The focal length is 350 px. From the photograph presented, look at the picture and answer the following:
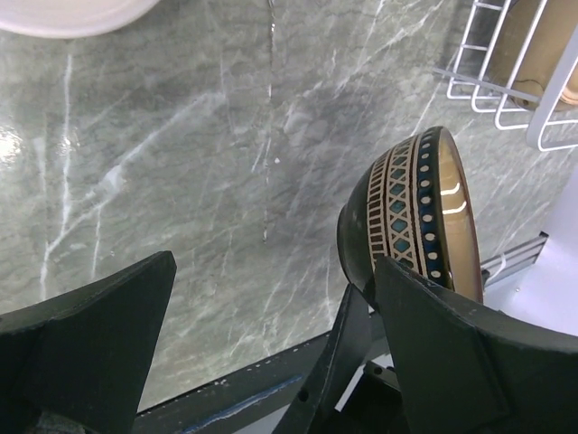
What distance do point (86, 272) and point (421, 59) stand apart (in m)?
0.323

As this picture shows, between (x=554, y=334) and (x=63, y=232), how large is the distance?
0.850ft

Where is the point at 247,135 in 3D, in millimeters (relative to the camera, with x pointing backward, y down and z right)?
(-262, -62, -30)

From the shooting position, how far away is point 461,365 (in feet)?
0.248

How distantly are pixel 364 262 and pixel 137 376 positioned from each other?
103mm

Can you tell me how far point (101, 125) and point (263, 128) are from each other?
0.109m

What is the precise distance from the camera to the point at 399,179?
155mm

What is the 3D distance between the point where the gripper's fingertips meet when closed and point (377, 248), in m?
0.046

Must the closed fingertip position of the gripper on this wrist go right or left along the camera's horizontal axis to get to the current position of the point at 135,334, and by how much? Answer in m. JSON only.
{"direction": "left", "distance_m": 0.043}

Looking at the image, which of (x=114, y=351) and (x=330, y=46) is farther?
(x=330, y=46)

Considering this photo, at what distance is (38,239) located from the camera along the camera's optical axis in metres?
0.226

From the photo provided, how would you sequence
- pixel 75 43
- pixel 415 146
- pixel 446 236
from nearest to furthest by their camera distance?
1. pixel 446 236
2. pixel 415 146
3. pixel 75 43

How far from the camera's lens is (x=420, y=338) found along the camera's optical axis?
0.098 metres

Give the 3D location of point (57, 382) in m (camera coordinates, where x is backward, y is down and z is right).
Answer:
(-0.076, 0.035, -0.050)

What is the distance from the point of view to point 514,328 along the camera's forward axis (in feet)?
0.242

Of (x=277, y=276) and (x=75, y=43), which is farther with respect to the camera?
(x=277, y=276)

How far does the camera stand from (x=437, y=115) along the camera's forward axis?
1.168 ft

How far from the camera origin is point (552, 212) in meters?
0.683

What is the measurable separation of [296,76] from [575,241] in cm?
69.0

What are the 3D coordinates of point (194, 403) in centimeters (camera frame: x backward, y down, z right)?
(-39.6, 20.8, -10.5)

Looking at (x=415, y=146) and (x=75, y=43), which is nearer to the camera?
(x=415, y=146)

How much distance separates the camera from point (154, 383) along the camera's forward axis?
0.351m

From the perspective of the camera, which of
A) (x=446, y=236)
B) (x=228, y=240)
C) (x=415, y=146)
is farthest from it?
(x=228, y=240)

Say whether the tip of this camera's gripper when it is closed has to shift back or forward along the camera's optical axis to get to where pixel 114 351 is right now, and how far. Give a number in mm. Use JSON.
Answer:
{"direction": "back", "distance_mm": 50}

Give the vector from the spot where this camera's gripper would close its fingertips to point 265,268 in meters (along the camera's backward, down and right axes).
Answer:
(-0.196, 0.031, -0.016)

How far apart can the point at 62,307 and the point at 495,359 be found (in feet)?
0.312

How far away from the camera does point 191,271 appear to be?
0.301 metres
